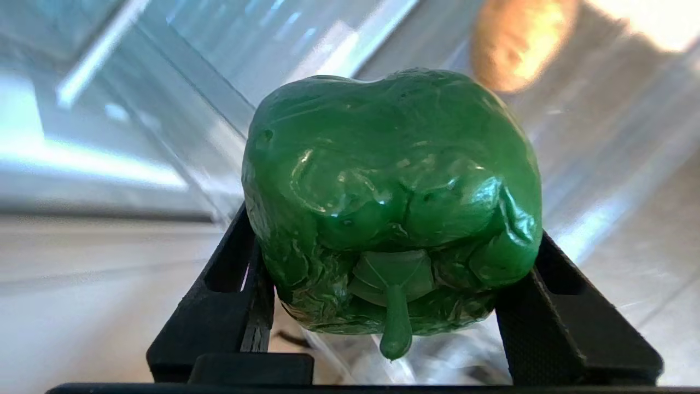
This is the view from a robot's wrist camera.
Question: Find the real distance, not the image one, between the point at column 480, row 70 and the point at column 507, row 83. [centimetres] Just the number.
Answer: 2.1

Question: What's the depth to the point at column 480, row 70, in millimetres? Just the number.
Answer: 256

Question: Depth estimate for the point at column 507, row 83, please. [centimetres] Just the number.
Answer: 25.3

